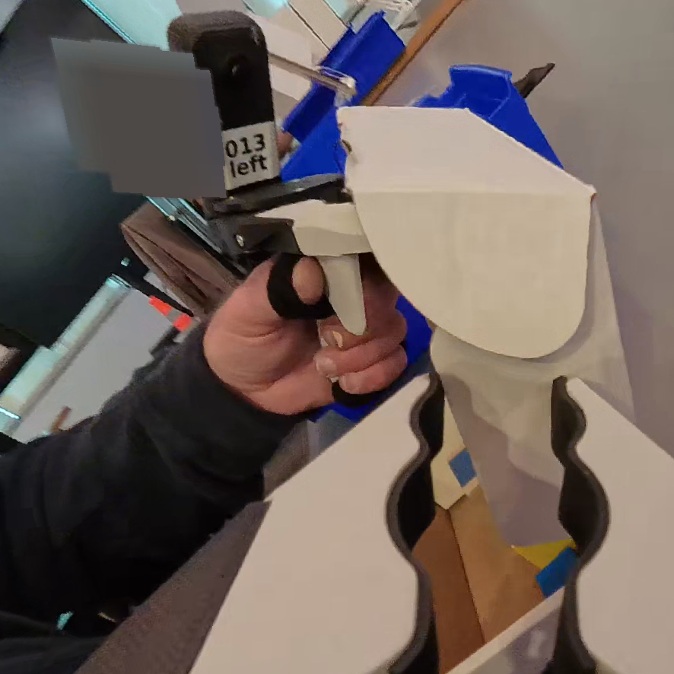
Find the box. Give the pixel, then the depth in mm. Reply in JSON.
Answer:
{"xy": [475, 251], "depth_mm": 134}

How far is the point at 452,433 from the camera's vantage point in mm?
337

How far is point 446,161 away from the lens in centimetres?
16.3

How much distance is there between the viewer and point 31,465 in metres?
0.503

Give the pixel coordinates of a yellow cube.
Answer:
(542, 551)

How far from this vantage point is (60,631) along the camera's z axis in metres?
0.393

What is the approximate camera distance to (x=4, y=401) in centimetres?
483.4

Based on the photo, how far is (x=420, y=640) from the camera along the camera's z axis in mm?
67

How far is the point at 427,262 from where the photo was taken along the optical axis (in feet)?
0.451

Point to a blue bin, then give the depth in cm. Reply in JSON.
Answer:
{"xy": [507, 109], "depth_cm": 44.1}

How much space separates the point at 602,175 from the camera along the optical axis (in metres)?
0.467

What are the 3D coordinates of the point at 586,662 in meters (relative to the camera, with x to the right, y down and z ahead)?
(0.028, 0.037, 0.060)
